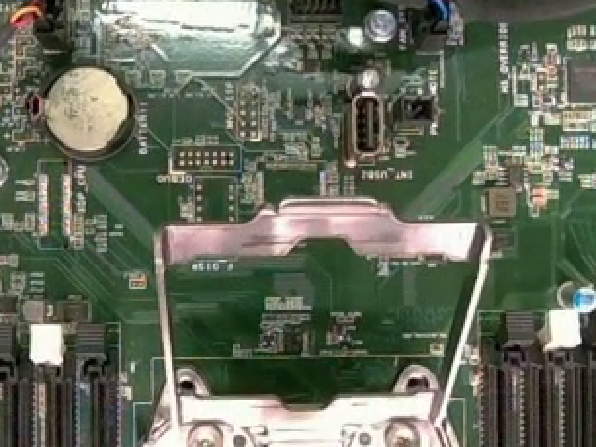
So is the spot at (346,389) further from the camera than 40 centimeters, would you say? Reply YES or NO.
NO.

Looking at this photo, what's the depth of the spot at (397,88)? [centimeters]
Approx. 19.3 centimeters.

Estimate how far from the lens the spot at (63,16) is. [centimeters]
Approx. 18.1 centimeters.

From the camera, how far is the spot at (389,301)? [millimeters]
Approx. 189 millimeters.

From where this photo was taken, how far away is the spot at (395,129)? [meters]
Approx. 0.191 meters.

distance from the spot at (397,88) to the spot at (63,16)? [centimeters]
Approx. 8.2 centimeters.

